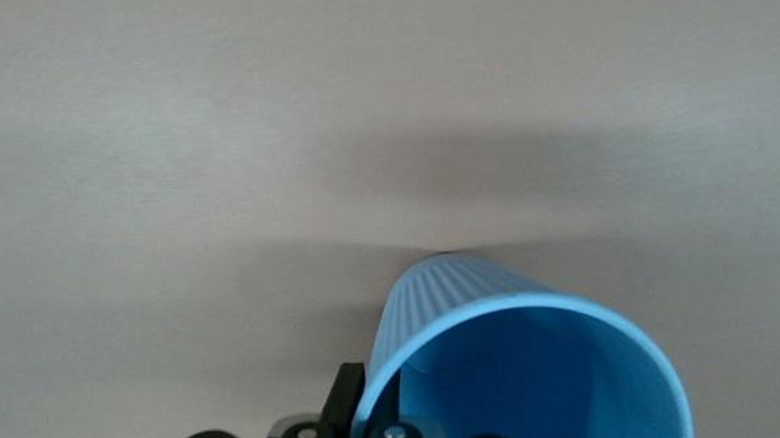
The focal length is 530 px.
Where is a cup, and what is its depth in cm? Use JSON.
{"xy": [528, 363], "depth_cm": 20.3}
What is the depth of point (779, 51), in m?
0.22
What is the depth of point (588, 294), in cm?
22.5
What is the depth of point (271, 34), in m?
0.21
